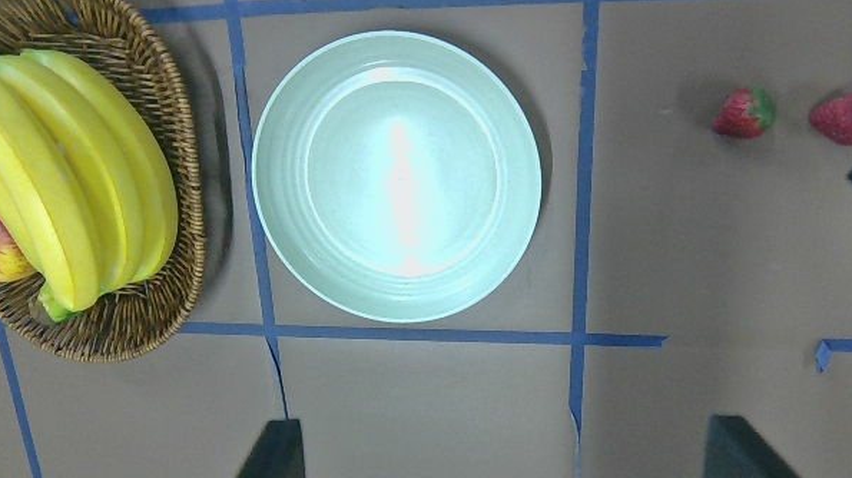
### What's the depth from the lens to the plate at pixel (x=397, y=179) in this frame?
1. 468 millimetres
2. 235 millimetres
1

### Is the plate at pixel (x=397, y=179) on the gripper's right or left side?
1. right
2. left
2

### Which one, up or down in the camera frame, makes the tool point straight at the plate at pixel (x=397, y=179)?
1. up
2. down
1

